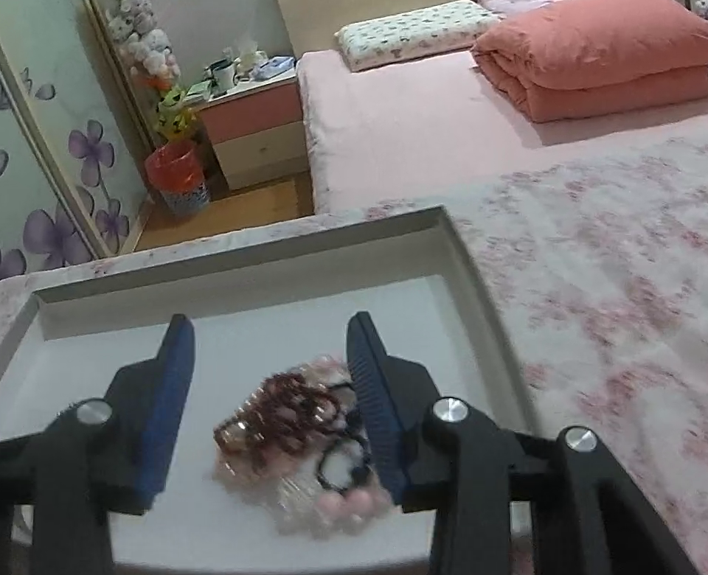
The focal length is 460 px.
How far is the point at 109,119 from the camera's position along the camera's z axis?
5.734 ft

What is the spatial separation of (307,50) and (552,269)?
1.97m

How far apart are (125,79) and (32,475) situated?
233.9 cm

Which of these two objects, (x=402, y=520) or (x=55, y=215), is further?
(x=55, y=215)

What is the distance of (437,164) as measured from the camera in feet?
3.29

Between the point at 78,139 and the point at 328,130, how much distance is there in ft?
3.41

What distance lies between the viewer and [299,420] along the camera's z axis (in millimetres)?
210

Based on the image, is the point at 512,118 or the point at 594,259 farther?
the point at 512,118

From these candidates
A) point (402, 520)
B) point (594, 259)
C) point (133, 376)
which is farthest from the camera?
point (594, 259)

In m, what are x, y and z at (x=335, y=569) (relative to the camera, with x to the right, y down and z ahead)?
(-0.001, 0.101, 0.139)

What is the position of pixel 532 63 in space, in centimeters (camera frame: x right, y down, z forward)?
(45.3, -50.6, 93.2)

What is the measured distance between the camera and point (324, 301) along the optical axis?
29.0 centimetres

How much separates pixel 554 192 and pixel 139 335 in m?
0.33

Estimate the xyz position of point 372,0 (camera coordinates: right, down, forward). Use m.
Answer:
(0.132, -1.286, 1.767)

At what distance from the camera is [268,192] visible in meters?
1.96

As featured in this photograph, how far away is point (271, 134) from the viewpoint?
1860 mm

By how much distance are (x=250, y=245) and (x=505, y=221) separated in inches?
7.18

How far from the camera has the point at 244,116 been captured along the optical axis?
179.4cm

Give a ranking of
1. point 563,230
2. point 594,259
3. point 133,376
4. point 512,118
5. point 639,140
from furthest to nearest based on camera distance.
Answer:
1. point 512,118
2. point 639,140
3. point 563,230
4. point 594,259
5. point 133,376

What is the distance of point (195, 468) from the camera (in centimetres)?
21.3

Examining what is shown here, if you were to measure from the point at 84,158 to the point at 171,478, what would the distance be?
1743 mm

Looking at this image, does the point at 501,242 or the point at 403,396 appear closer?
the point at 403,396

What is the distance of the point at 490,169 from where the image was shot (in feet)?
3.09
